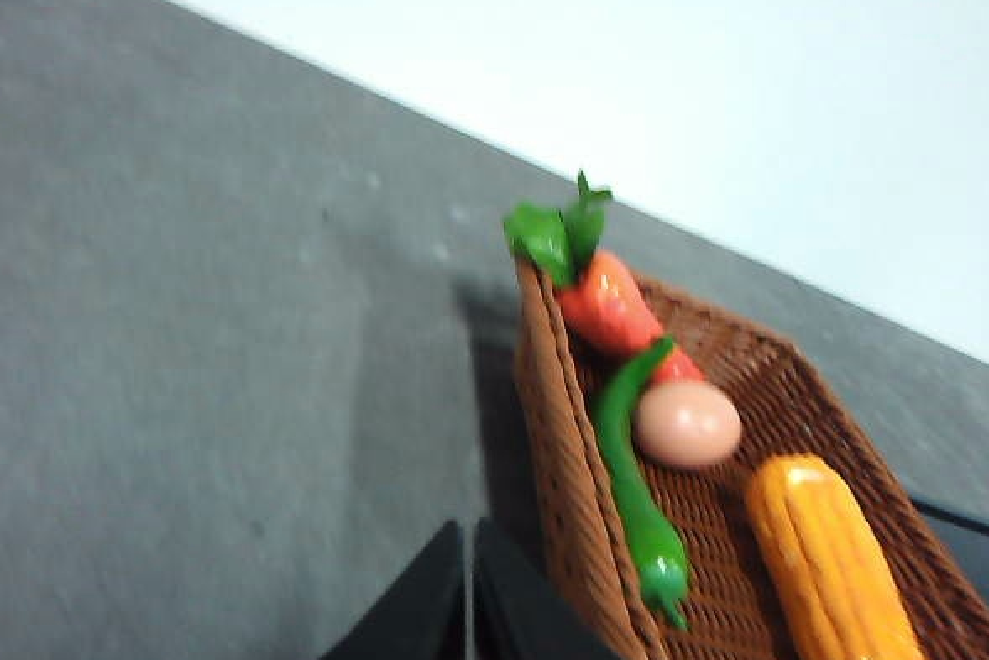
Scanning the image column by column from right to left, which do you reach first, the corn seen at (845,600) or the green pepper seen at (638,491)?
the corn

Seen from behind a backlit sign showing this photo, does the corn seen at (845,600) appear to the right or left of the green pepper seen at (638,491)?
left

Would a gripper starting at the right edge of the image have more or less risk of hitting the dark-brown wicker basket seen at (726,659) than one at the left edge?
more

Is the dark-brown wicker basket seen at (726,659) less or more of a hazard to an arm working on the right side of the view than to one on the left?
more

